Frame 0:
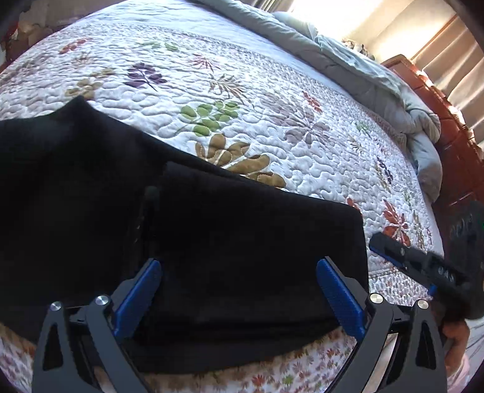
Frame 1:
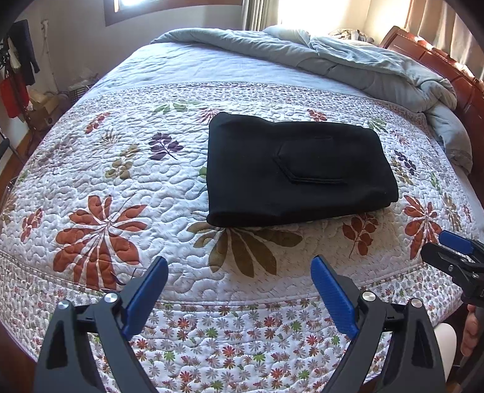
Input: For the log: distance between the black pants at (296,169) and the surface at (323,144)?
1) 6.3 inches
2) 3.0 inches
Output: 2
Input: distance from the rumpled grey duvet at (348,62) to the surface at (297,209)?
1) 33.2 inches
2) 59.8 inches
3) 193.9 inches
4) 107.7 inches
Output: 1
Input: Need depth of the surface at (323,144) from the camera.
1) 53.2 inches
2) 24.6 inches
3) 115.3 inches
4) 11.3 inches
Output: 4
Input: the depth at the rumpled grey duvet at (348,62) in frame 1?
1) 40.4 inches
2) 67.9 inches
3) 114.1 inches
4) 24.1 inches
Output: 4
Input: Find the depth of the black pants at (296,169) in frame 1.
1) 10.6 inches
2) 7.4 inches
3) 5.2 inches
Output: 1
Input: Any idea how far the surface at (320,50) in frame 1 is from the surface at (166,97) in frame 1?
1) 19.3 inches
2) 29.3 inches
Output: 2
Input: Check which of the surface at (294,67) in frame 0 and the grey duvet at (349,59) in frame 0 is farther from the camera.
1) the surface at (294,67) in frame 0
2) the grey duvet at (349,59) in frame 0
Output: 2
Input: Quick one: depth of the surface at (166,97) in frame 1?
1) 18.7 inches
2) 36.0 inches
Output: 1
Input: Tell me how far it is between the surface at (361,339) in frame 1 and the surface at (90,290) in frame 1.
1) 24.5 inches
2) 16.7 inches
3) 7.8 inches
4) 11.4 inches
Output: 4
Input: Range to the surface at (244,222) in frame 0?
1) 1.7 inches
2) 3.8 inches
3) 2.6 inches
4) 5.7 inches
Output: 4
